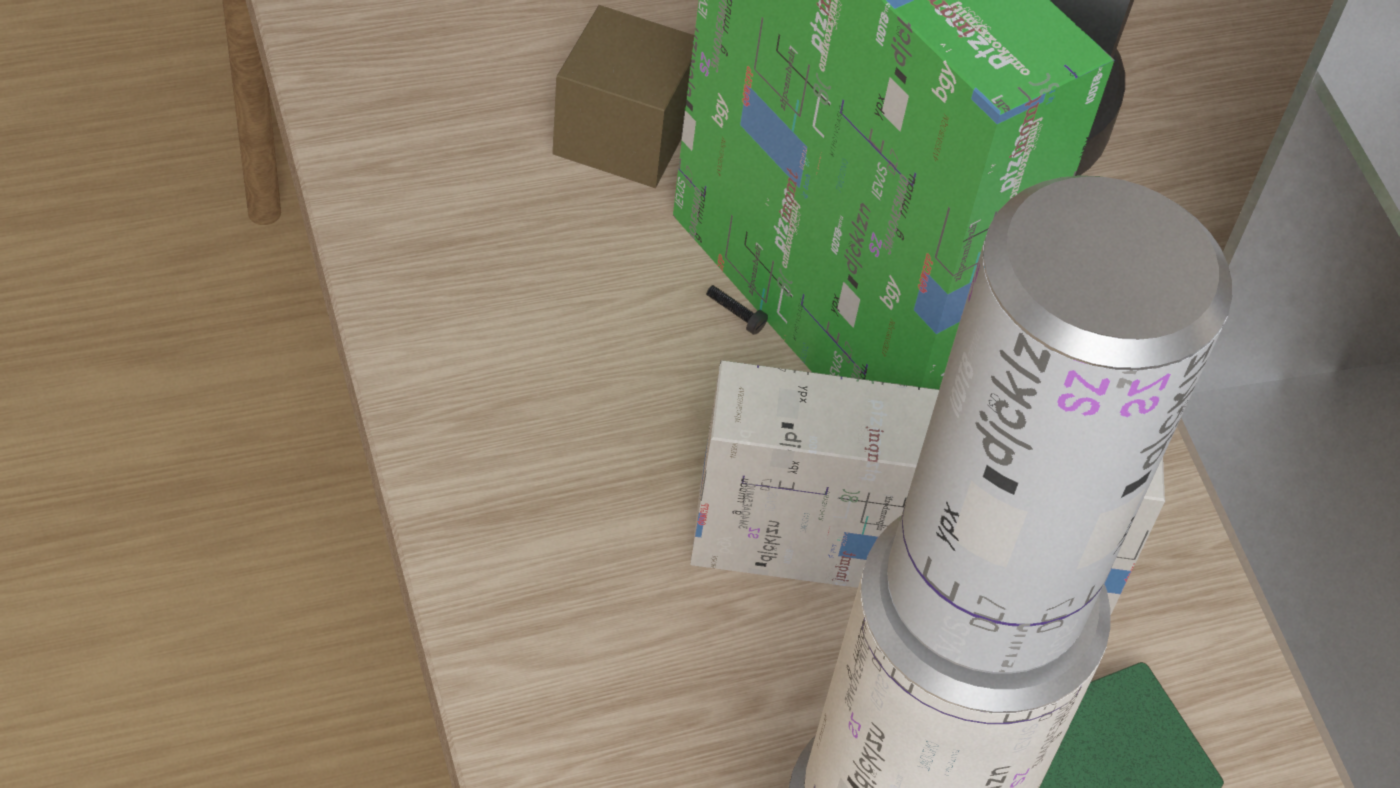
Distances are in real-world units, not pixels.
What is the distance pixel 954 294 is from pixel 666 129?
0.21 m

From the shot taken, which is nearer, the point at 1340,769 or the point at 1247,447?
the point at 1340,769

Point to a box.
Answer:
(873, 160)

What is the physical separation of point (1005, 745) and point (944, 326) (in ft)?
1.03

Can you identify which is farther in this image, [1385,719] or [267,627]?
[267,627]

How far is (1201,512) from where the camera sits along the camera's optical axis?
0.91m

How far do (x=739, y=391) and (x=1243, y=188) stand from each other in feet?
1.15

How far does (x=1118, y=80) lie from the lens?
3.353 feet

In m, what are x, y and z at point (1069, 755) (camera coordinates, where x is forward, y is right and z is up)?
(0.804, 0.142, -0.139)

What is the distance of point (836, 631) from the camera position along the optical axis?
2.822 feet

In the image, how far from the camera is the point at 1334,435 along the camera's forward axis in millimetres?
937

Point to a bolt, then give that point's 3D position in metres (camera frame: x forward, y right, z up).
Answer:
(739, 310), at (0.948, 0.018, 0.038)

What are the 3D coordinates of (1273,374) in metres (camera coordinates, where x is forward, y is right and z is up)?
(0.949, 0.259, 0.009)

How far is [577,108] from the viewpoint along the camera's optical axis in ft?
3.20

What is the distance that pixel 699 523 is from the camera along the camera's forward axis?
847 mm

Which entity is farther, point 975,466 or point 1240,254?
point 1240,254

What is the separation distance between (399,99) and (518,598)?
0.946 ft

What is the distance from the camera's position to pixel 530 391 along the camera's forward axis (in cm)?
92.0

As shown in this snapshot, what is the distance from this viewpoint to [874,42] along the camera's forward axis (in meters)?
0.79
